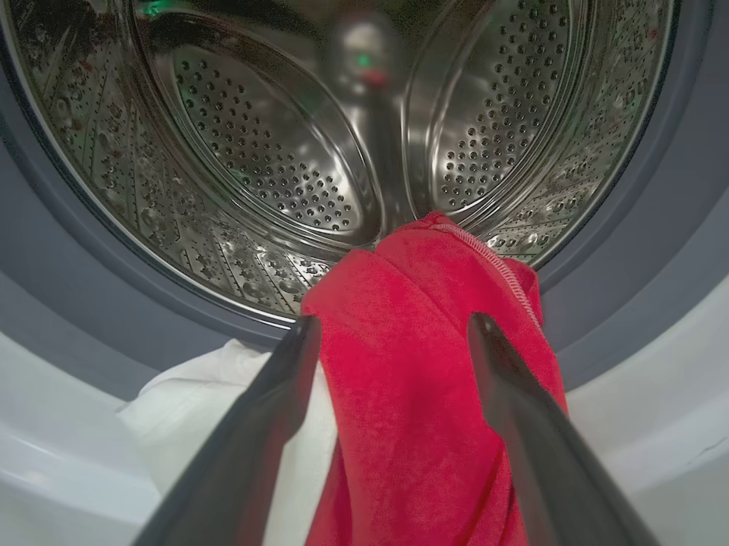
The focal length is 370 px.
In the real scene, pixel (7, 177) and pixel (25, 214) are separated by 1.7 cm, point to point.
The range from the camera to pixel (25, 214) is 16.9 cm.
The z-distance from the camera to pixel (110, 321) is 18.3 cm.
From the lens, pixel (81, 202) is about 19.9 cm away.
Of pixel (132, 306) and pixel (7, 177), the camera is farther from pixel (132, 306).
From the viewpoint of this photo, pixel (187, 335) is 20.9 cm away.
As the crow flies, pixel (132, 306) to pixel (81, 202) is 6.1 cm.
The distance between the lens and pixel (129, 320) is 19.0 cm.
